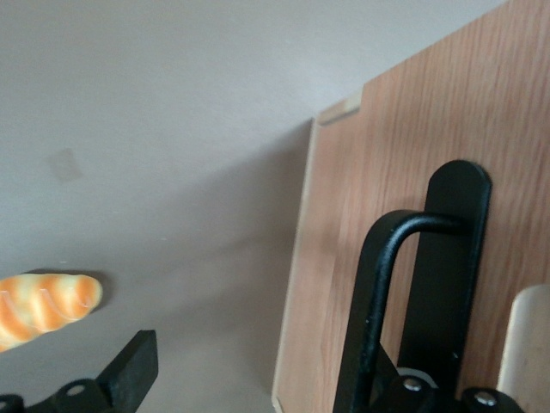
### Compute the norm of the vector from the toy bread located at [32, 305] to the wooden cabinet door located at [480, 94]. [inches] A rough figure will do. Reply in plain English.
The vector from the toy bread located at [32, 305] to the wooden cabinet door located at [480, 94] has a length of 14 inches.

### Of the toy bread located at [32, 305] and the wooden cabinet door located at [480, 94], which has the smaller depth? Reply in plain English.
Comparing how far the toy bread located at [32, 305] and the wooden cabinet door located at [480, 94] are from the camera, the nearer is the wooden cabinet door.

